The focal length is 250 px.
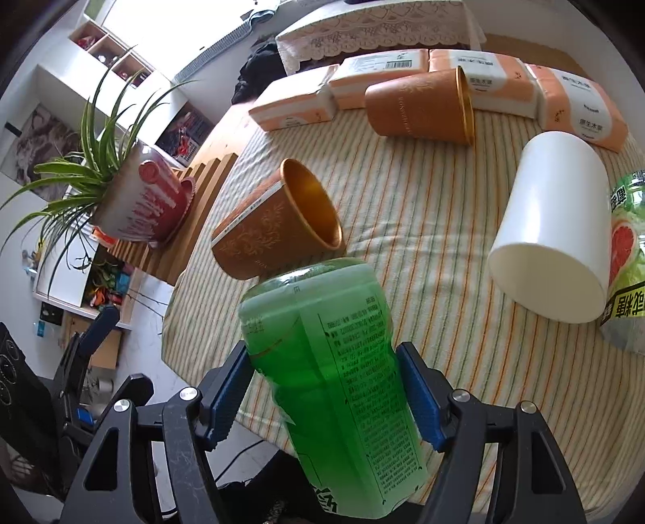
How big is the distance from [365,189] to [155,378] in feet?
5.66

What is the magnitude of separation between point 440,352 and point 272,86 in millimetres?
376

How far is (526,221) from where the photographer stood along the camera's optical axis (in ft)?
0.27

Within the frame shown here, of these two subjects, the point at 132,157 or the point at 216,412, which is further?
the point at 132,157

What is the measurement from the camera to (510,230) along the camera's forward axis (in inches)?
3.53

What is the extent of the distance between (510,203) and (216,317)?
25.2 cm

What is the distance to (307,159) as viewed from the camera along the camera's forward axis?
24.1cm

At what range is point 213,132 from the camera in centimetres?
116.3

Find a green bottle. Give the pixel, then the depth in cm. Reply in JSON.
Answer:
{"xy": [343, 387], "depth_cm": 8.2}

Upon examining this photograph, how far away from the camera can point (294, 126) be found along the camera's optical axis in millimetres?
274

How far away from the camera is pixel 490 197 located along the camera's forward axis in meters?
0.15

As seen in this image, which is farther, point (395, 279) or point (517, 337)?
point (395, 279)

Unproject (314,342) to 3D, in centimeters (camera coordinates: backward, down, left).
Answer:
(-8.1, 2.1, 0.3)

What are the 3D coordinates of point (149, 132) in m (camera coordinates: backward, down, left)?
(-1.536, -1.327, 1.579)

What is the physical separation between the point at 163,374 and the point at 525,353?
1683 mm

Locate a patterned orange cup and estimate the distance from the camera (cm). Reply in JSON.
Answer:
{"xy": [274, 226], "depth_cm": 14.8}

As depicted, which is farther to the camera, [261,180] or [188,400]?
[261,180]

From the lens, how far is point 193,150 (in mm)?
1999

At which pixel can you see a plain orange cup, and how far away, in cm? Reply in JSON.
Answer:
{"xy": [421, 107], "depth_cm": 14.2}

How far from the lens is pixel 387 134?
0.616 feet

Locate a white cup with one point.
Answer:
[554, 228]
